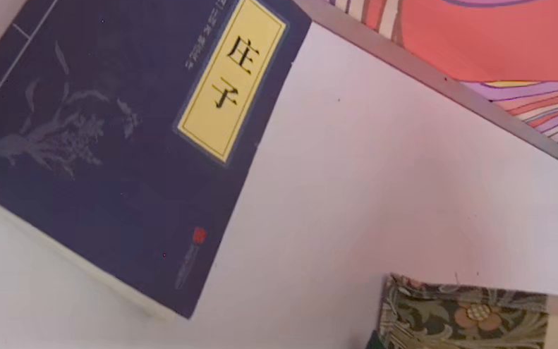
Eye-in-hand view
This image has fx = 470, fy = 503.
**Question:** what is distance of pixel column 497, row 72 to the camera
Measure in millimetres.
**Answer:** 548 millimetres.

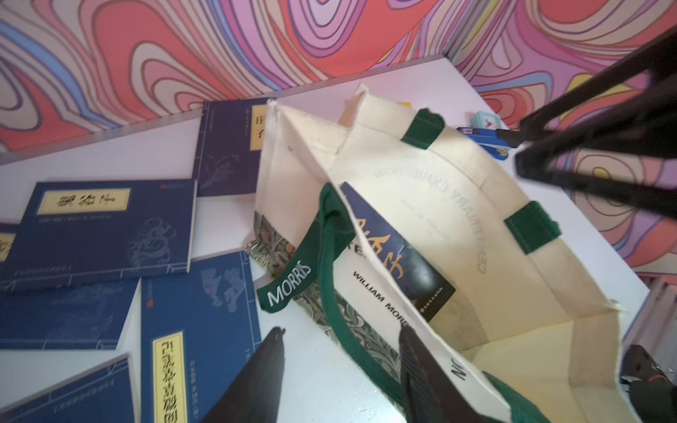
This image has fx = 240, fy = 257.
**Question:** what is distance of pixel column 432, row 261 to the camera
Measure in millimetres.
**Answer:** 338 millimetres.

